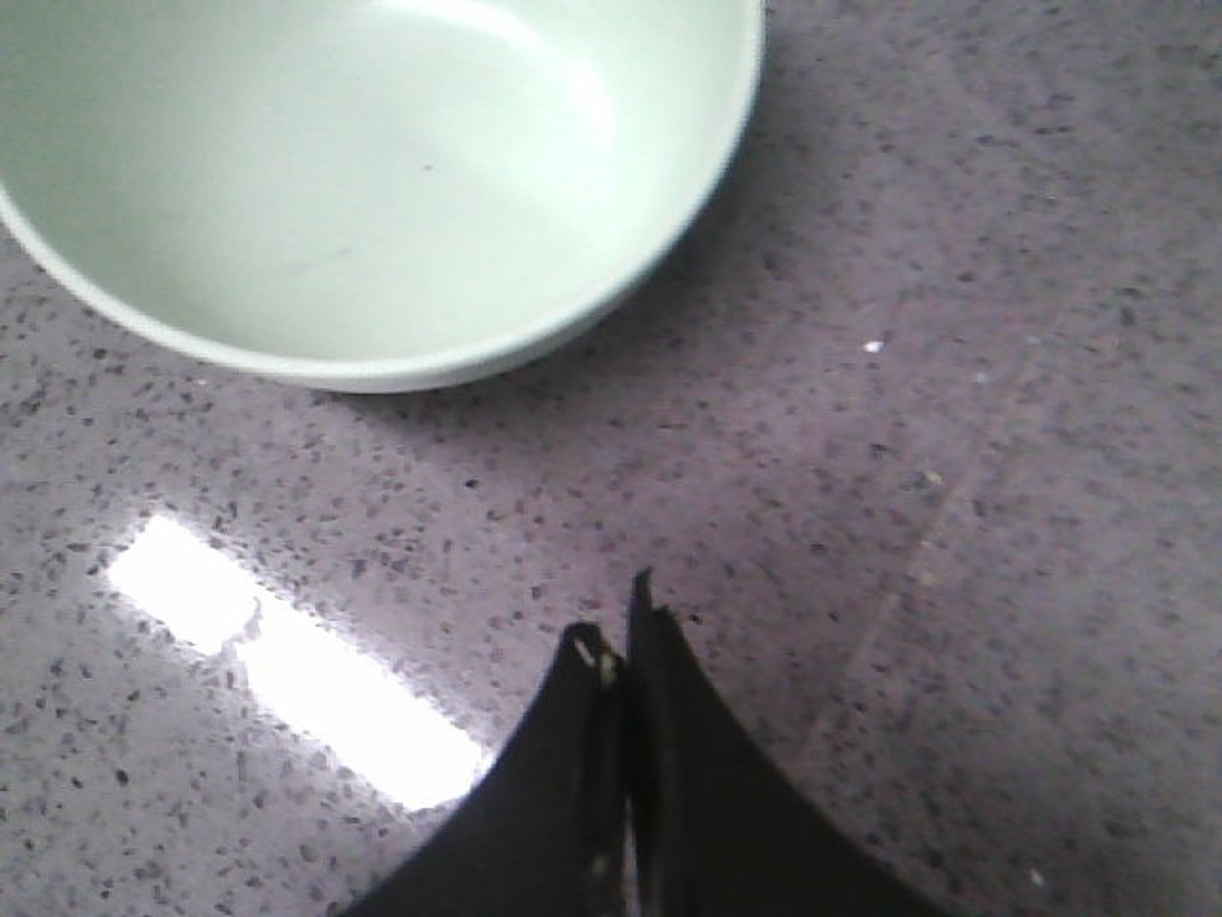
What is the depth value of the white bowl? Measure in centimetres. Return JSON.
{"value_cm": 20.2}
